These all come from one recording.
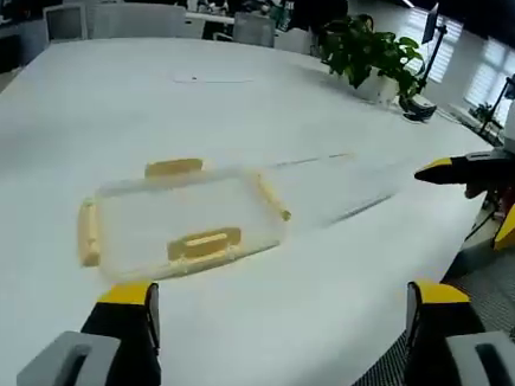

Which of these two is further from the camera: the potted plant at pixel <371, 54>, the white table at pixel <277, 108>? Of the potted plant at pixel <371, 54> and the white table at pixel <277, 108>, the one with the larger depth is the potted plant.
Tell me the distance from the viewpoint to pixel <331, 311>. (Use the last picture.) Seen from the camera, pixel <331, 311> lies at a depth of 184 millimeters.
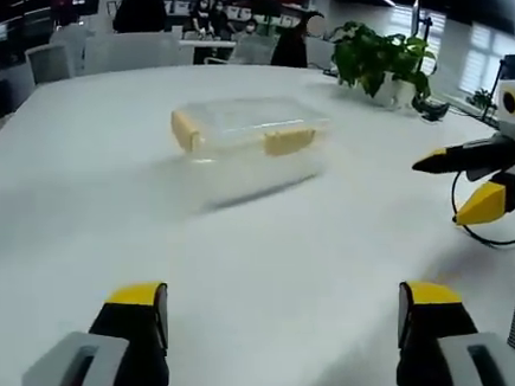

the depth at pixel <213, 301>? Pixel <213, 301> lies at roughly 163 millimeters from the camera.
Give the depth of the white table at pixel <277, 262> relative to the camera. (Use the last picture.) The estimated depth of the white table at pixel <277, 262> from the camera is 197 millimeters.
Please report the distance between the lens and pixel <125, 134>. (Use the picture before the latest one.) Measured from the camera, pixel <125, 134> is 307 millimeters away.
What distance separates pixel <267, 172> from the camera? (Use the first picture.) The z-distance from the camera to pixel <267, 172> is 312 millimeters.
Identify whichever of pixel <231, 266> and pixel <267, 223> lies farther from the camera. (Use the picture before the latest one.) Of pixel <231, 266> and pixel <267, 223>, the more distant from the viewpoint is pixel <267, 223>.
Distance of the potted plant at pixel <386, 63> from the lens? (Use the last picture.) From the lens, the potted plant at pixel <386, 63> is about 623 millimeters away.
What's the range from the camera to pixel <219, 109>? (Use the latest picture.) From where the picture was taken, pixel <219, 109> is about 258 millimeters away.
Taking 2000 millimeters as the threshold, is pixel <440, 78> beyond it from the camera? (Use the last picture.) Yes.
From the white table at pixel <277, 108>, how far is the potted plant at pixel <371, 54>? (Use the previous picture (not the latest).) The potted plant at pixel <371, 54> lies at a distance from the white table at pixel <277, 108> of about 449 millimeters.
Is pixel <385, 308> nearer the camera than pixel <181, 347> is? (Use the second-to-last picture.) No.
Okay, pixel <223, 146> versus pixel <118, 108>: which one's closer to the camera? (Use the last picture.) Looking at pixel <223, 146> and pixel <118, 108>, the camera sits closer to pixel <223, 146>.
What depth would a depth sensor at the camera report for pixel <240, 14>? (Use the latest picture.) Looking through the camera, pixel <240, 14> is about 4702 millimeters away.
